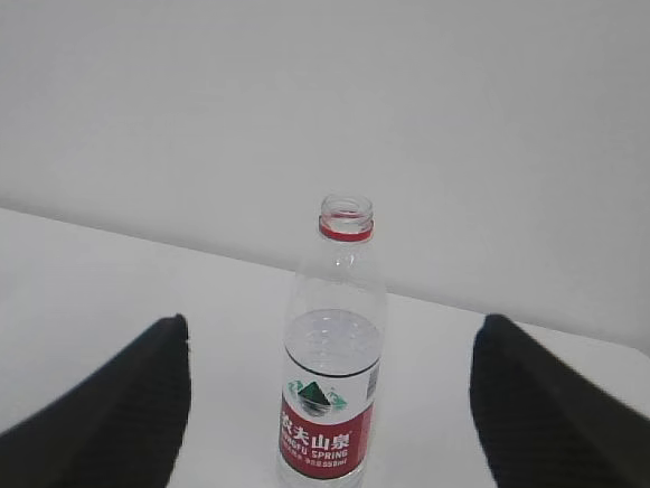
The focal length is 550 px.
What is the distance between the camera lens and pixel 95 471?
7.6 cm

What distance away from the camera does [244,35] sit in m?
0.505

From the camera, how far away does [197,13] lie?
1.657ft

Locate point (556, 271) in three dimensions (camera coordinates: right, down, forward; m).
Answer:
(0.236, 0.028, 0.561)

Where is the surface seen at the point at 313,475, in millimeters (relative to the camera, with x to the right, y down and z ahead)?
(-7, 151, 369)

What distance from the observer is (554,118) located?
0.475 meters

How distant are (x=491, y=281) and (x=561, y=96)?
209 millimetres

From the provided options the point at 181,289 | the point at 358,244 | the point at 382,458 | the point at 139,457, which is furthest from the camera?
the point at 181,289

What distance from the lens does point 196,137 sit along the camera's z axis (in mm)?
592

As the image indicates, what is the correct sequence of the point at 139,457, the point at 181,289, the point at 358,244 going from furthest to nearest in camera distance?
the point at 181,289 > the point at 358,244 > the point at 139,457

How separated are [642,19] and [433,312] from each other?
1.081ft

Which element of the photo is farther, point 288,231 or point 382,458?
point 288,231

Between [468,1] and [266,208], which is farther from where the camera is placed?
[266,208]

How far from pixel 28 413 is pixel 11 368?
0.059 m

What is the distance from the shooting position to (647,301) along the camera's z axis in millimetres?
547

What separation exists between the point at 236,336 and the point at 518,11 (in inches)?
14.95

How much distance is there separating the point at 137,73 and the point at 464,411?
45.7 centimetres

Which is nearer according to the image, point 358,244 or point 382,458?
point 358,244

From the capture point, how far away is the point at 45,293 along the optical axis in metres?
0.574

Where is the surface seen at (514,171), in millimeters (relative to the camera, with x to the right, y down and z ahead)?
(179, -68, 515)

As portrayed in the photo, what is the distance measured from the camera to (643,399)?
1.658 ft

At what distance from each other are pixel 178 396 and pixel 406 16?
42.2cm

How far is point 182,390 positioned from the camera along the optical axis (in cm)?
11.2
